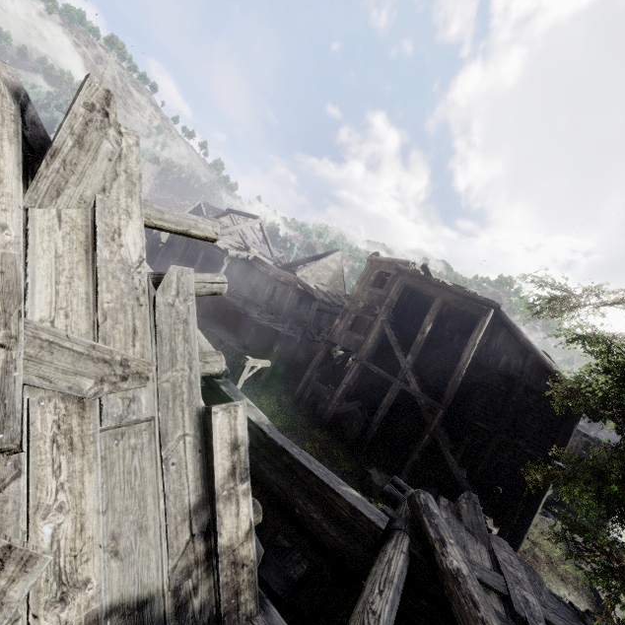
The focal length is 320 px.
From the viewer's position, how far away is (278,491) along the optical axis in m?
5.34

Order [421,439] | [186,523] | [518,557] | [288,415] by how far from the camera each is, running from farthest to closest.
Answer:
[288,415] > [421,439] > [518,557] > [186,523]

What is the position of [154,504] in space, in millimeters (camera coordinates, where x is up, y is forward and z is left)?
(-1454, 2393, 1199)

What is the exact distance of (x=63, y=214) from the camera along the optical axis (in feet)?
7.68

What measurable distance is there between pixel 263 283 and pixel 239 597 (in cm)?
2080

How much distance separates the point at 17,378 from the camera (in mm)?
1891

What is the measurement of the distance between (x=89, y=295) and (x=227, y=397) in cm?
412

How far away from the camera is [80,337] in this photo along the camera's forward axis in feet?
7.22

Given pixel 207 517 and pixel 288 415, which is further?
pixel 288 415

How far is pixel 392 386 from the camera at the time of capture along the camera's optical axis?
638 inches

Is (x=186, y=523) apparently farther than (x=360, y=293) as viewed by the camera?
No

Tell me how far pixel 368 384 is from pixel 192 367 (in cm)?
1722

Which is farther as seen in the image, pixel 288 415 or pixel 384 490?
pixel 288 415

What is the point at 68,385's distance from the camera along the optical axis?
211cm

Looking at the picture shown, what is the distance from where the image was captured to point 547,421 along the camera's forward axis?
15.0m

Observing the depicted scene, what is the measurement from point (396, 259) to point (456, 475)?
10962 millimetres

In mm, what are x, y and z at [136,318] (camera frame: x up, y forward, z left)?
(-52, 2555, 1424)

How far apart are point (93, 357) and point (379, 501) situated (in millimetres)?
14523

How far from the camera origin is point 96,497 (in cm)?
213

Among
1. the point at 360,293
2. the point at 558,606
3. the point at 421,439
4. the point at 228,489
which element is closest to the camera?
the point at 228,489

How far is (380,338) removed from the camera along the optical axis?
1814 cm

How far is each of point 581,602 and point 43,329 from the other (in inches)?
882

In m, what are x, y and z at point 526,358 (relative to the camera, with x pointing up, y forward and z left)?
(-2.29, 15.78, -10.73)
